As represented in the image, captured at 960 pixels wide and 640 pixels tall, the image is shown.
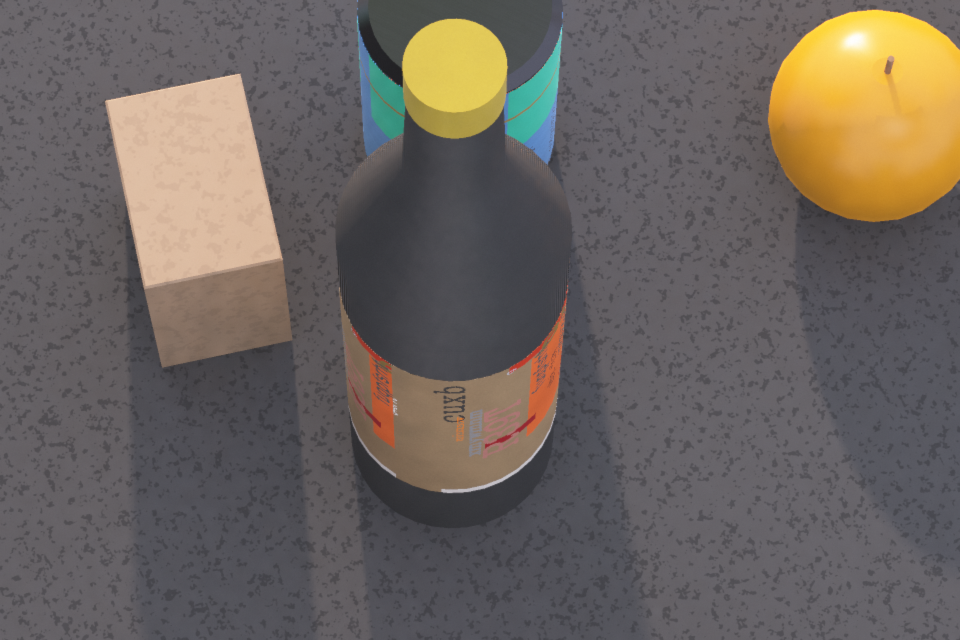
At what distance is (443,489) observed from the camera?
3.639 feet

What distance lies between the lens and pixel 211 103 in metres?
1.129

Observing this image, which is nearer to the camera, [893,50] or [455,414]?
[455,414]

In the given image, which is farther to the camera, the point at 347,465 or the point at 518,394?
the point at 347,465

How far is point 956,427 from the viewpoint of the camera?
1.166 m

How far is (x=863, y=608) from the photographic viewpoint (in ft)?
3.736

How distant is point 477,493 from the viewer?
1.117 m

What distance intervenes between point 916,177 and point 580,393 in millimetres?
149

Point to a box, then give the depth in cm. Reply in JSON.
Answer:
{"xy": [200, 220], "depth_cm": 111.1}

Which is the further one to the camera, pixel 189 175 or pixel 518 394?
pixel 189 175

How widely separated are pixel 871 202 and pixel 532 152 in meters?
0.205

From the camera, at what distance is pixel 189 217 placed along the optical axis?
1111 millimetres

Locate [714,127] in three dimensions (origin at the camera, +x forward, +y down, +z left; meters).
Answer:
(1.213, -0.075, -0.092)

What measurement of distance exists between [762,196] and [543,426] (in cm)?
15.9

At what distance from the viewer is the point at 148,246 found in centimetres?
110.7

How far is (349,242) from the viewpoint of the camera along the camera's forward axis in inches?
38.57

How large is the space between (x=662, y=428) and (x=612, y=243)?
0.078m

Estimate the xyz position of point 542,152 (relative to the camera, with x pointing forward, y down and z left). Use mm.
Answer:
(1178, -64, -24)
